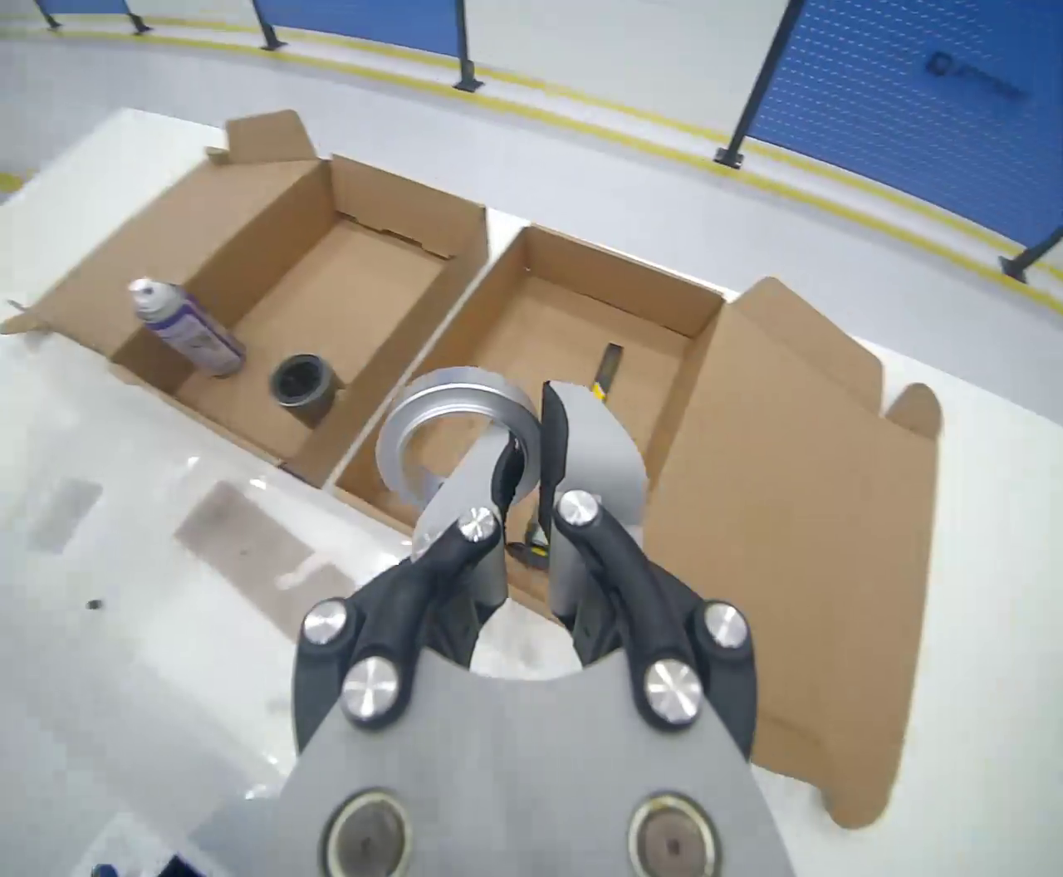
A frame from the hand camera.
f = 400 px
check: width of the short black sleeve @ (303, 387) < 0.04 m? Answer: No.
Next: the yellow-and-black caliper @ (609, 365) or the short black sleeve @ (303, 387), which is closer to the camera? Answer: The short black sleeve sits closer.
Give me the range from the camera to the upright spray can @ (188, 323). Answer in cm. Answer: Roughly 32.9 cm.
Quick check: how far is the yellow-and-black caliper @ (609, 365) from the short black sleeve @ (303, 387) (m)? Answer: Around 0.284 m, point to point.
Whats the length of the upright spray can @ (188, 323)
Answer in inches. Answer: I'd put the upright spray can @ (188, 323) at 4.5 in.
